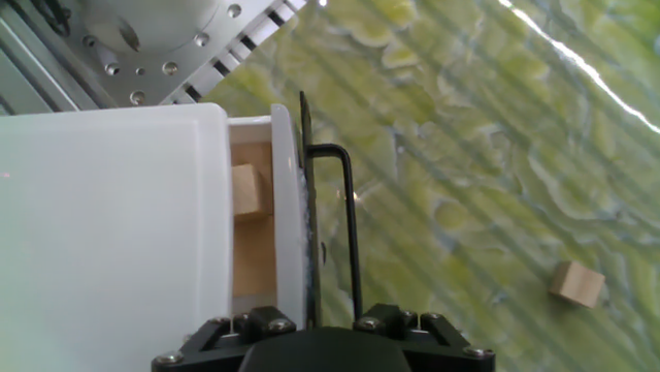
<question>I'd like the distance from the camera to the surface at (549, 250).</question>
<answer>0.433 metres</answer>
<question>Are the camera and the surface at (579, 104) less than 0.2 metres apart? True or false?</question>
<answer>False</answer>
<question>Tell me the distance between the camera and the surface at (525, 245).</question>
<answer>0.436 metres</answer>
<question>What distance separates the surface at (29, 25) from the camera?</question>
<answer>0.535 metres</answer>
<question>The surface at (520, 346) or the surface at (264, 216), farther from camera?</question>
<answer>The surface at (520, 346)</answer>
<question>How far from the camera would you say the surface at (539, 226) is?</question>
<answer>0.438 metres</answer>
